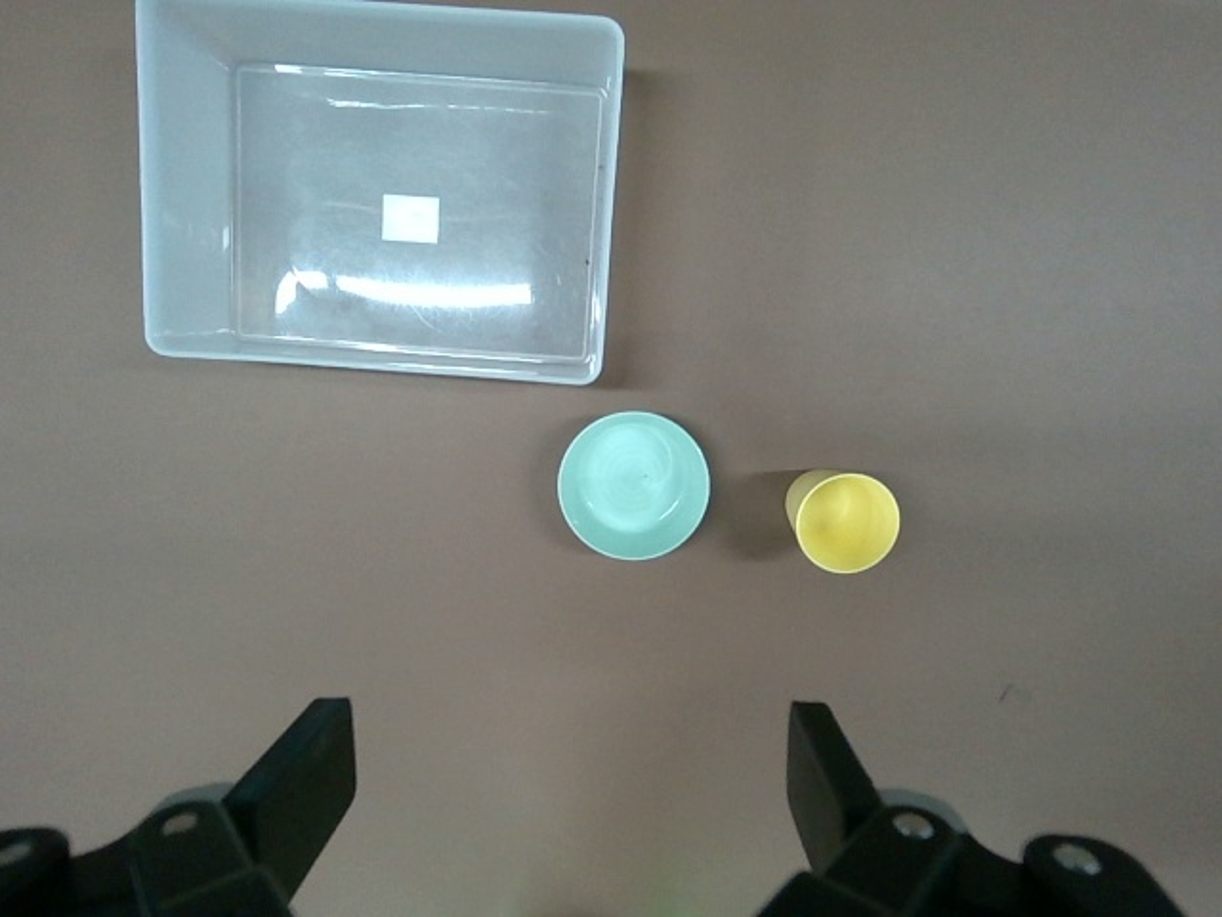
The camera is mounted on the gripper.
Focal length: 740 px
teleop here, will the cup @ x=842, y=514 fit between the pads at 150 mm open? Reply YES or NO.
YES
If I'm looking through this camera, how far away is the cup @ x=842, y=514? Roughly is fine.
575 mm
